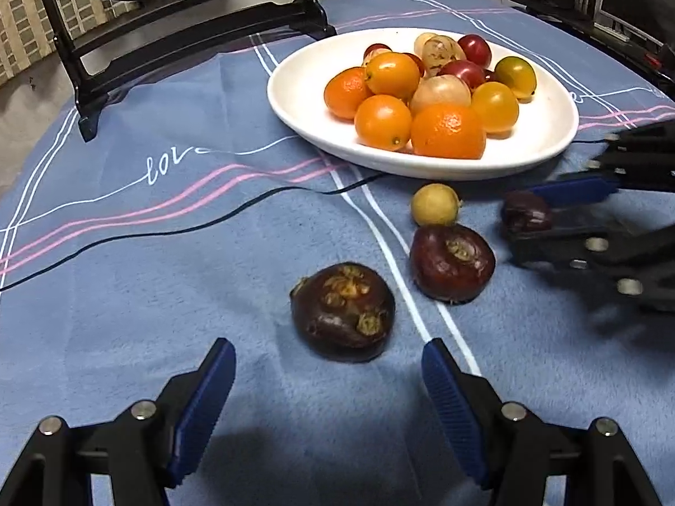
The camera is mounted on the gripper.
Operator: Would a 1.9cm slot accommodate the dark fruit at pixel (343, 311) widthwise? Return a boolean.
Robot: false
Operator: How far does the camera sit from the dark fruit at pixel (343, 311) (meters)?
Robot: I'd say 0.135m.
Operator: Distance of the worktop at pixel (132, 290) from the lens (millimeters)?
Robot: Close to 177mm.
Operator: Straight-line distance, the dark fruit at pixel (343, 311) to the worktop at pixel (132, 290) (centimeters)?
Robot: Straight line: 12.7cm.
